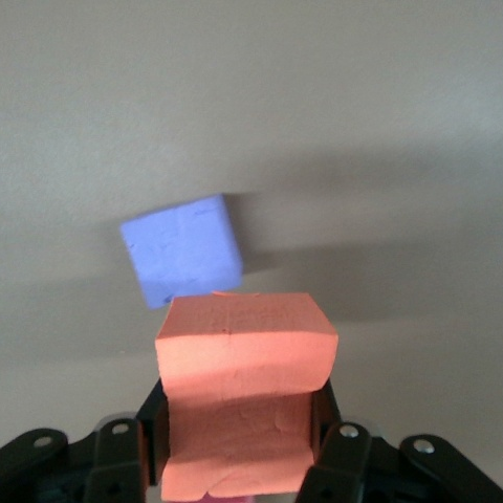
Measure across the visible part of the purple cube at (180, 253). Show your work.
True size ≈ 6.6 cm
Edge pixels: (134, 266), (235, 239)
Size in pixels = √((235 - 134)² + (266 - 239)²) = 105 px
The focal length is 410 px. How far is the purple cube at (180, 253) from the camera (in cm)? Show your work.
Depth = focal length × true size / size in pixels = 410 × 6.6 / 105 = 25.8 cm
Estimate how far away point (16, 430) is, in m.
0.338
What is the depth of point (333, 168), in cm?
30.5
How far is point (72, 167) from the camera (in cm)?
29.6
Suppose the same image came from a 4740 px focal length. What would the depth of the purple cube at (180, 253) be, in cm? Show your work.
Depth = focal length × true size / size in pixels = 4740 × 6.6 / 105 = 297.9 cm
